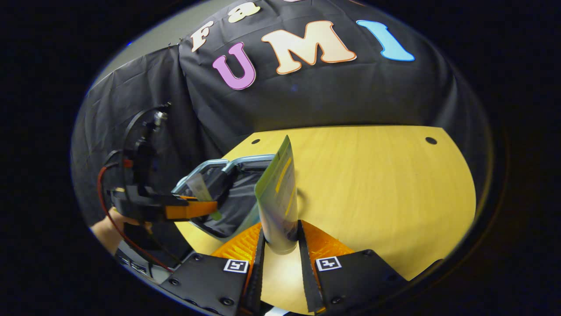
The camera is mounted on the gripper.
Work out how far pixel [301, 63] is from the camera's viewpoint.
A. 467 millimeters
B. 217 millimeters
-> A
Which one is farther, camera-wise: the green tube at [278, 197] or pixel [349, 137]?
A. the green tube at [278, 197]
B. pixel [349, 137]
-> B
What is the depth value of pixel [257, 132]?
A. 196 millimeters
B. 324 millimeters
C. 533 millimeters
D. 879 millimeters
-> D
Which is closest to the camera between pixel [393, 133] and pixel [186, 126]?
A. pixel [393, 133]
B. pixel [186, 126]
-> A
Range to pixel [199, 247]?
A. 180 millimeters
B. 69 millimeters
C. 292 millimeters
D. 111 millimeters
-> C
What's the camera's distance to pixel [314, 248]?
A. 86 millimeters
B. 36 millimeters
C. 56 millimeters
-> A
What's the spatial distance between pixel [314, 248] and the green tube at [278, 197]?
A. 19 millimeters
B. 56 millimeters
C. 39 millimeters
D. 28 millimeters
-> B
